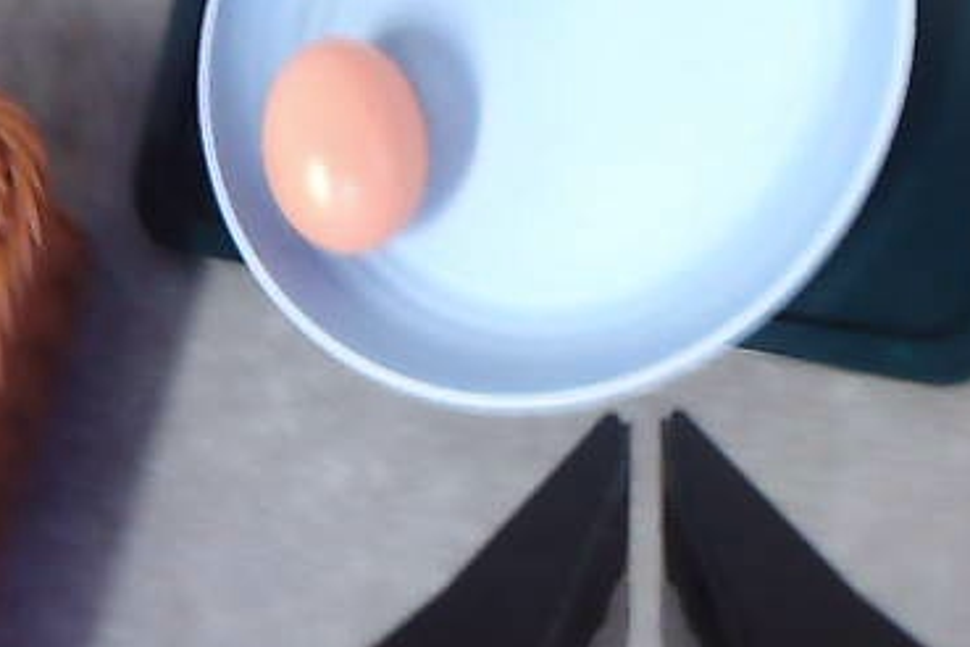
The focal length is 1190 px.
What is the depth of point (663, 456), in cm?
11.2
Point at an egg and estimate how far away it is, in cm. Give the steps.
Pixel: (345, 151)
Opposite edges: (344, 40), (344, 251)
Size in pixels = 251 − 40 = 211 px
Physical size ≈ 5.6 cm
Depth = focal length × physical size / size in pixels = 1190 × 5.6 / 211 = 31.6 cm
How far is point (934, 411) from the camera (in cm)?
29.8
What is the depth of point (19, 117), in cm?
32.1
